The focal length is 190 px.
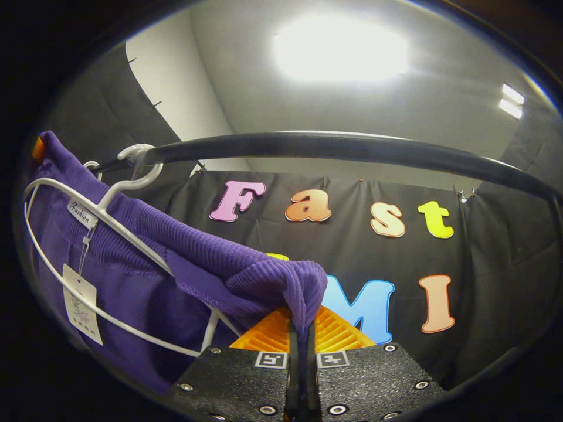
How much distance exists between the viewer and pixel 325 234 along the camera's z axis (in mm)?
779

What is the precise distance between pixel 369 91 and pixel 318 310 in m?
1.910

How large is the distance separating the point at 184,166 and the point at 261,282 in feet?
4.311

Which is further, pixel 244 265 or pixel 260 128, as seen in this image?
pixel 260 128

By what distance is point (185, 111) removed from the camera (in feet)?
4.783

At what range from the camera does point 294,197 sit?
3.249ft

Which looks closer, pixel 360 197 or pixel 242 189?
pixel 360 197

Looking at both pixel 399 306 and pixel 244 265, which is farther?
pixel 399 306

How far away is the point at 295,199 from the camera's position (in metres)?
0.977

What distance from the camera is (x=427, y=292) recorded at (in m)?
0.465

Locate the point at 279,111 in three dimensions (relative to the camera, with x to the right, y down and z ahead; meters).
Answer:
(-0.052, -1.231, 1.792)

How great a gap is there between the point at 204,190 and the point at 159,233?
1083 mm

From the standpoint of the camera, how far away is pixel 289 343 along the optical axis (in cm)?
7.8

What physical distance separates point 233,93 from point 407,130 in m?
1.934

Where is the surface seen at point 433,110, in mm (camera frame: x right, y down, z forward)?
(1424, -1144, 1096)

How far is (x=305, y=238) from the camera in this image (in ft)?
2.563

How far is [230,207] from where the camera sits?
3.267ft

